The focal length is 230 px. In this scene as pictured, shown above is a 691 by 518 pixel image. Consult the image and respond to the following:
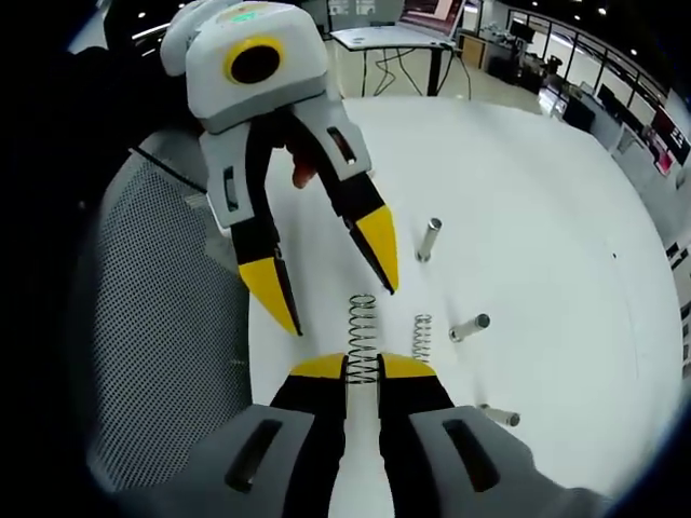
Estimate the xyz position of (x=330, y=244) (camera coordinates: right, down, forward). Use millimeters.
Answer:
(-26, -13, 248)

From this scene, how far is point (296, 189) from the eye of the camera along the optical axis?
29.5 cm

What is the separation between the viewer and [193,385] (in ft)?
0.499

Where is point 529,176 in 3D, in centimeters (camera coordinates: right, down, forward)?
(30.7, -14.0, 29.8)

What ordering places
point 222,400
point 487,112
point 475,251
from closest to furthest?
point 222,400
point 475,251
point 487,112

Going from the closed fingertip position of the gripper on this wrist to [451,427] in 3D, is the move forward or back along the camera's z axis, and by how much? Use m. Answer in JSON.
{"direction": "back", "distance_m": 0.076}

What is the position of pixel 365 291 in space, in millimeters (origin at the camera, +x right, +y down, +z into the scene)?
(10, 34, 219)

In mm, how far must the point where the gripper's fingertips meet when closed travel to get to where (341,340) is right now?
75

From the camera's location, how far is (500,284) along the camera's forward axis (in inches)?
8.36

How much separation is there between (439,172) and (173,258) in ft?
1.150

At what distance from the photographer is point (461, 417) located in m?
0.051

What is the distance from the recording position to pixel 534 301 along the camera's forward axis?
0.648 feet

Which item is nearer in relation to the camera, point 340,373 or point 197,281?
point 340,373

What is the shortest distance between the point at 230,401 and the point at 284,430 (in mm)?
209

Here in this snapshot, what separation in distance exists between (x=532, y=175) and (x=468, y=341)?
0.329m

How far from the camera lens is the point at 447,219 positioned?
257 mm

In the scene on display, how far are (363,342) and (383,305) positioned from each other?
4.0 centimetres

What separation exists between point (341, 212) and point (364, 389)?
0.488 feet

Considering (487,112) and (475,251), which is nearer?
(475,251)

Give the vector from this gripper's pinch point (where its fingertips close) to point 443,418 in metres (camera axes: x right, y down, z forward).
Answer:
(0.022, -0.014, -0.074)

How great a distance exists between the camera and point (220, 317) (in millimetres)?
216

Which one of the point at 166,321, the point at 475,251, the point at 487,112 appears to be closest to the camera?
the point at 166,321

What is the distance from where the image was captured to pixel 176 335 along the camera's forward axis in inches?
6.16

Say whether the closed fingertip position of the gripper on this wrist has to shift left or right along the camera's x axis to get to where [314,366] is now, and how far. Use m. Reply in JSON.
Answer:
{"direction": "left", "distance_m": 0.022}

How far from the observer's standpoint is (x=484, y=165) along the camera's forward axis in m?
0.308

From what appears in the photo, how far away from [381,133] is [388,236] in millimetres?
308
